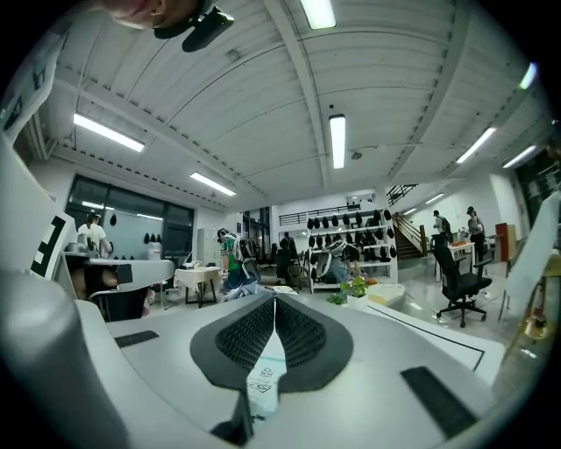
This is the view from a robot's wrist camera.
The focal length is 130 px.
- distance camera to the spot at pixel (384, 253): 2.3 metres
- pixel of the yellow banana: not visible
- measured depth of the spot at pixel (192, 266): 2.4 metres
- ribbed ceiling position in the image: (264, 106)
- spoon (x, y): spoon not visible
